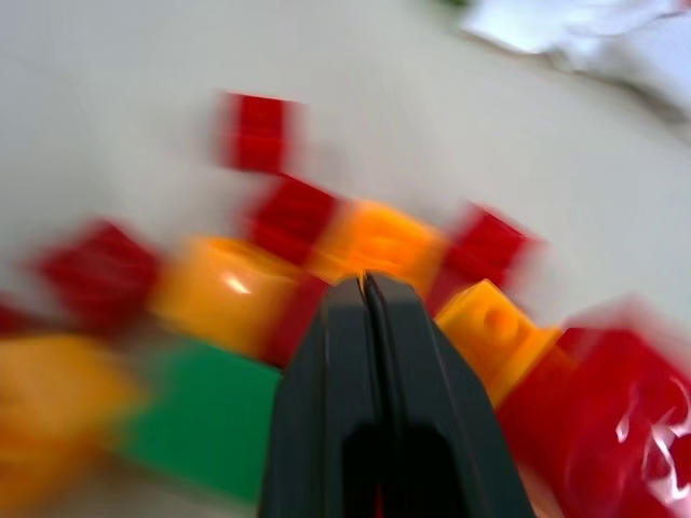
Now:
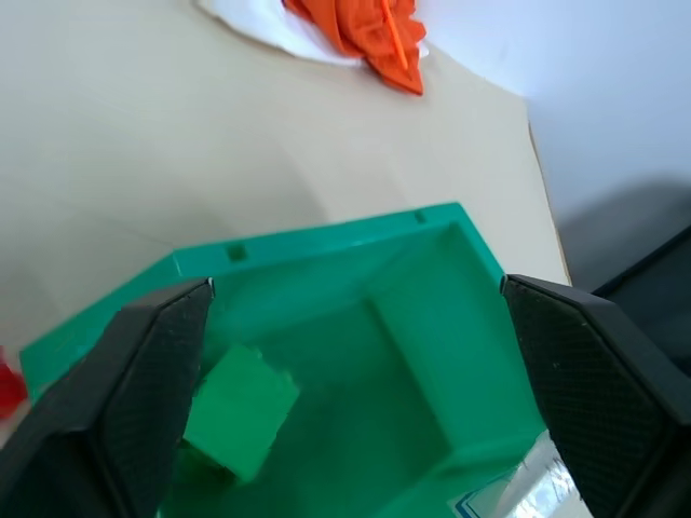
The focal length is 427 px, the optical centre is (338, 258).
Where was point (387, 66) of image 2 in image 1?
out of view
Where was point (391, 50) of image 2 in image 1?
out of view
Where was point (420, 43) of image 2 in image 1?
out of view
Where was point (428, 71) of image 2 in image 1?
out of view
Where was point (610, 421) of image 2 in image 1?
on the gripper
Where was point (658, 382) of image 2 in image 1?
on the gripper
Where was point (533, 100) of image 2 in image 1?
out of view
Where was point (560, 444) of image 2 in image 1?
on the gripper
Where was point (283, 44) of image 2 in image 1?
out of view
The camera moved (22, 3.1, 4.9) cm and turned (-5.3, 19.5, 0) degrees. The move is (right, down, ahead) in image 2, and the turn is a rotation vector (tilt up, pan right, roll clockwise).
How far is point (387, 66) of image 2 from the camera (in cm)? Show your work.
Match in image 1: out of view, so can't triangulate
Depth ~ 43.2 cm
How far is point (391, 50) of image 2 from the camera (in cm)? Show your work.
Match in image 1: out of view, so can't triangulate
Depth ~ 43.2 cm
